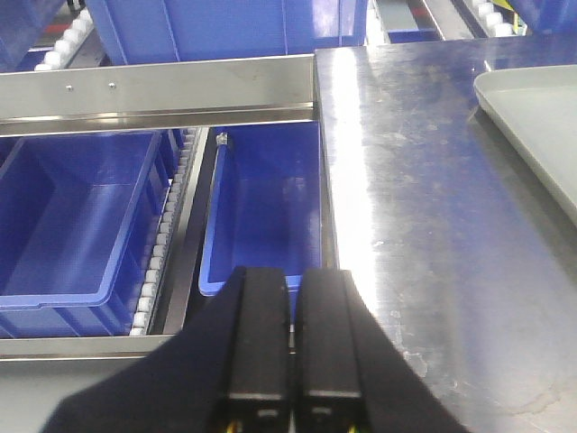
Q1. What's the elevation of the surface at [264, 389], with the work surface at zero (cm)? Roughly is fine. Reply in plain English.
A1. Its height is 12 cm.

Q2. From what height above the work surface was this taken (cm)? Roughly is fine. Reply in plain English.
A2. The camera is at 19 cm.

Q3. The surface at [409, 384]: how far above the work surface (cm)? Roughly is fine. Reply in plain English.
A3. Its height is 12 cm.

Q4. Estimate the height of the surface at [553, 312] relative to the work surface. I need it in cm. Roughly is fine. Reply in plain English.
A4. It's 0 cm up.

